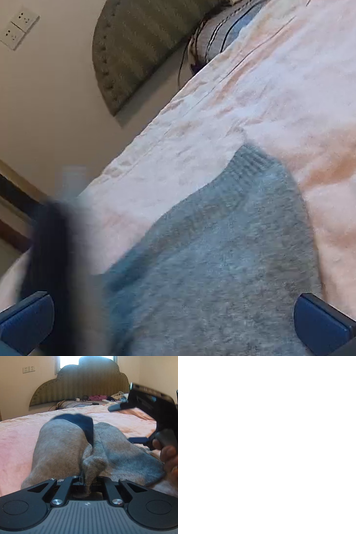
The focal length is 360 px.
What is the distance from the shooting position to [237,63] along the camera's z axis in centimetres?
46.2

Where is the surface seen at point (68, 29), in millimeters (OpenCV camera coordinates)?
(-403, -563, 1240)

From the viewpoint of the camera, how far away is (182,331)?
0.592 feet

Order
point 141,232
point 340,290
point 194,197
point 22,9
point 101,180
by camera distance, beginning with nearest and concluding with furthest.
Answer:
point 340,290 < point 194,197 < point 141,232 < point 101,180 < point 22,9

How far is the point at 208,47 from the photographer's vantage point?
92.8 cm

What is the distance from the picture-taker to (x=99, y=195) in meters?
0.58

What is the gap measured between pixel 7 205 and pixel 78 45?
2.143 ft

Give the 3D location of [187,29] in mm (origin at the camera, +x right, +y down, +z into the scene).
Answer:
(37, -537, 1244)

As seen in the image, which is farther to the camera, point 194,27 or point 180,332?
point 194,27

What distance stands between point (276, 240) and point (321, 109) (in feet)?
0.34

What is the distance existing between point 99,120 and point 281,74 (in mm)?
1126

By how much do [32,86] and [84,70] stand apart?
216 millimetres

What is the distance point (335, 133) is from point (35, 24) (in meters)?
1.32

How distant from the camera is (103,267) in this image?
0.37 meters

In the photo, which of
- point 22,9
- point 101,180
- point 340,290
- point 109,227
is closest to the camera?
point 340,290

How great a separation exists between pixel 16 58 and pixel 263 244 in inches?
53.54

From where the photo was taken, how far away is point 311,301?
4.26 inches

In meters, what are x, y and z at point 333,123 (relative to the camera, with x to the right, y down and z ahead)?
(0.096, -0.035, 0.210)

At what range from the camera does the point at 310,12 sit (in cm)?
37.6

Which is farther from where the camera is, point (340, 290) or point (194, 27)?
point (194, 27)

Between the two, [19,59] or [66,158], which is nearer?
[19,59]

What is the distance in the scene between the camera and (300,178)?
0.20m

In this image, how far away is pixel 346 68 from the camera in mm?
241
